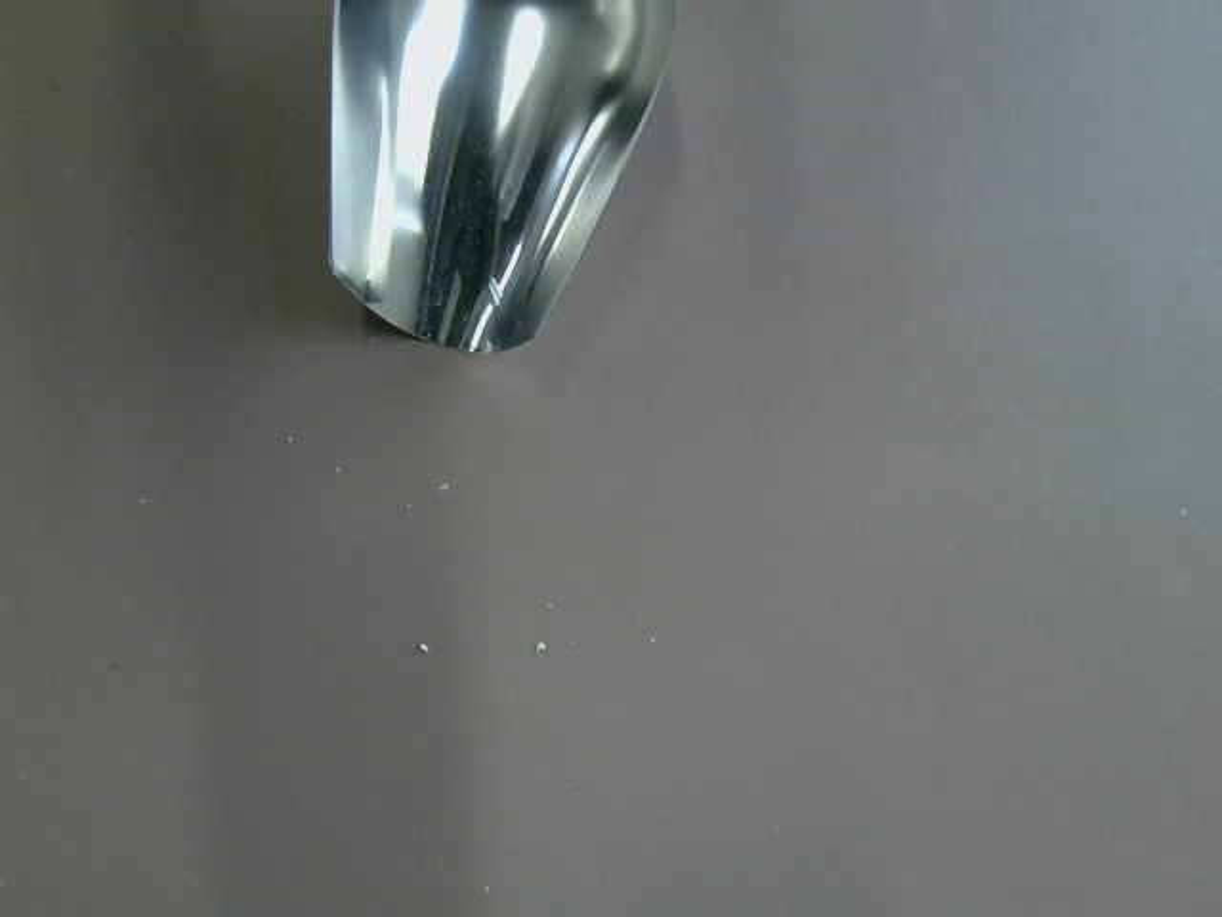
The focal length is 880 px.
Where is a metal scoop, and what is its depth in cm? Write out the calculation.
Location: (487, 153)
Endpoints: (329, 176), (619, 176)
Apparent size = 619 − 329 = 290 px
True size ≈ 8.9 cm
Depth = focal length × true size ÷ apparent size = 880 × 8.9 ÷ 290 = 27.0 cm
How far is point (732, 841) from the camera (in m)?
0.30
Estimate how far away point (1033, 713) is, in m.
0.30
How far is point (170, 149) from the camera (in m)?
0.29
